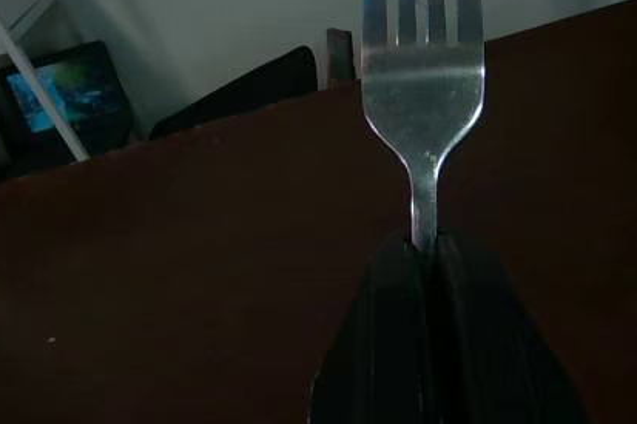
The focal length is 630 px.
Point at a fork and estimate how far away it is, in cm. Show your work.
Pixel: (421, 88)
Endpoints: (363, 52), (483, 52)
Apparent size = 483 - 363 = 120 px
Real size ≈ 2.3 cm
Depth = focal length × real size / apparent size = 630 × 2.3 / 120 = 12.1 cm
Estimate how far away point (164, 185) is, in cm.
41.8
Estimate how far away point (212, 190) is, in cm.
39.6
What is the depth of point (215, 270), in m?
0.337
